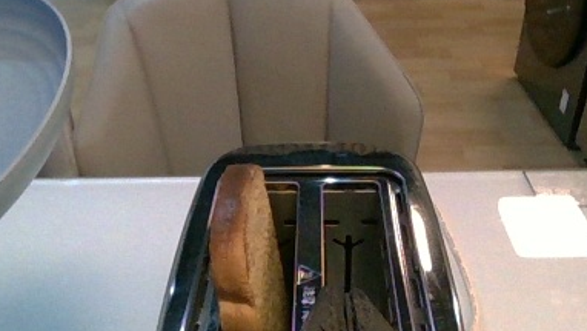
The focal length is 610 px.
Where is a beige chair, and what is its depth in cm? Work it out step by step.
Pixel: (246, 57)
Edge pixels: (87, 79), (392, 56)
Size in the image = sqrt((392 - 87)^2 + (79 - 56)^2) = 306 px
True size: about 43.5 cm
Depth = focal length * true size / size in the image = 610 * 43.5 / 306 = 86.7 cm
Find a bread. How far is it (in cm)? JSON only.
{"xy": [249, 259], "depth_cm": 30.6}
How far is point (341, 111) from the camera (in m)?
0.926
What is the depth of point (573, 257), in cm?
62.3
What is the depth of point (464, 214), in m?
0.681
